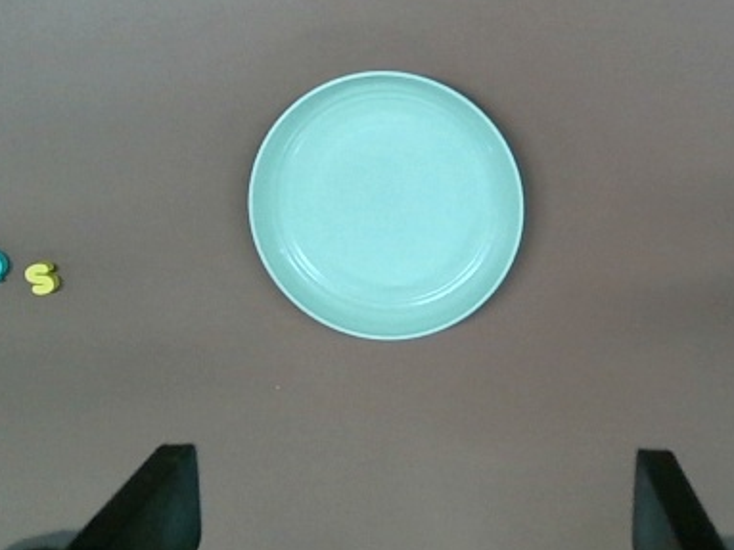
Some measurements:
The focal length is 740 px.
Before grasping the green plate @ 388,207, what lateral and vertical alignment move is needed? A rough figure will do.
Left by 5 cm, then up by 1 cm
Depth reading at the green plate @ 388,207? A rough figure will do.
55 cm
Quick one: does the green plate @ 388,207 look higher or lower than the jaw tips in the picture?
Higher
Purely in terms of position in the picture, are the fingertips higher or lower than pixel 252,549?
Higher
